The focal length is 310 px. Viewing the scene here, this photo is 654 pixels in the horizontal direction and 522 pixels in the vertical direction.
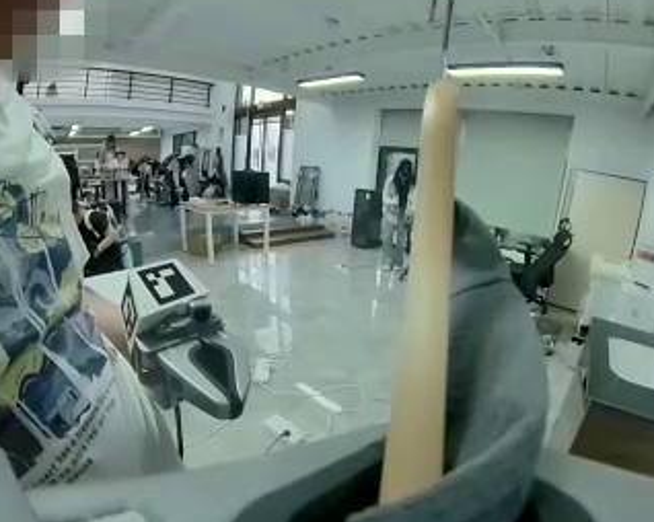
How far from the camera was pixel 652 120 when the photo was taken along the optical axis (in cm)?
233.1

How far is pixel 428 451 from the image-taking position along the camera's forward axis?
6.0 cm

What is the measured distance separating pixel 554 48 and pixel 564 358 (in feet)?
10.207

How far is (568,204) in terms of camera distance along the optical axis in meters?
3.095

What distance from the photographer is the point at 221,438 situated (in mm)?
1531

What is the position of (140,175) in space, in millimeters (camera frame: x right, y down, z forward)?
(-3784, -1657, 6113)

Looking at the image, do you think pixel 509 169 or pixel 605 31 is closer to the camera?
pixel 605 31

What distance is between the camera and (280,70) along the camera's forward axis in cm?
463.4

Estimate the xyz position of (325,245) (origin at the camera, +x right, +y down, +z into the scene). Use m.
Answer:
(-0.023, -0.262, 5.393)

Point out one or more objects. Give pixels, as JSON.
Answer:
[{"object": "metal hook", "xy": [449, 5]}]

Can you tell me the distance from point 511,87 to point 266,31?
337.0 cm

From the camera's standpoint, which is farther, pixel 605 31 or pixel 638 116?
pixel 638 116

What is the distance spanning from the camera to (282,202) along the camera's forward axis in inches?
243.32

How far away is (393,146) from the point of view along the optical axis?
5.040m

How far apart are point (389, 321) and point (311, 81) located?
347.5cm

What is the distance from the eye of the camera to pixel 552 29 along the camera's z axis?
1.827 metres

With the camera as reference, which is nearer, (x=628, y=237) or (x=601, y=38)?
(x=601, y=38)

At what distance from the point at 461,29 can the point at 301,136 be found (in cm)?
413.6
